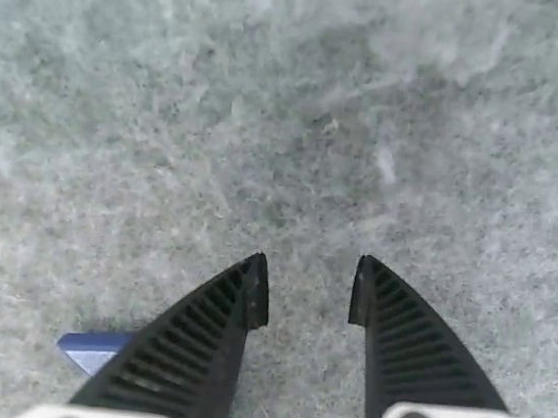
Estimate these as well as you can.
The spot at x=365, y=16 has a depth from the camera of 12.1cm.
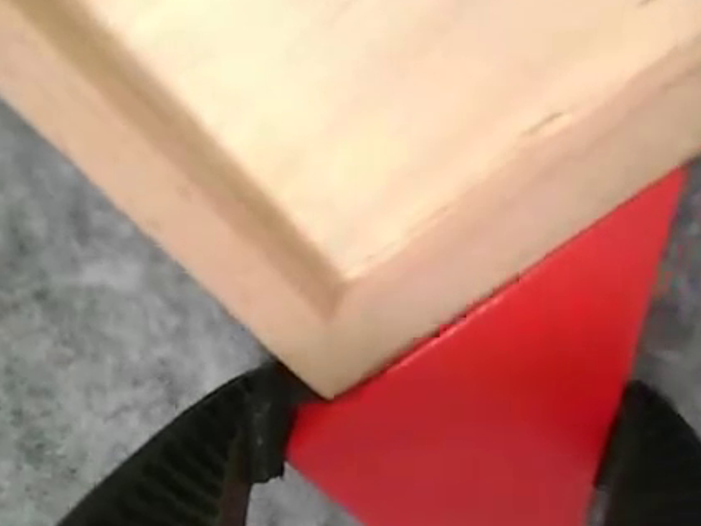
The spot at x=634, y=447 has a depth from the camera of 10.0cm.
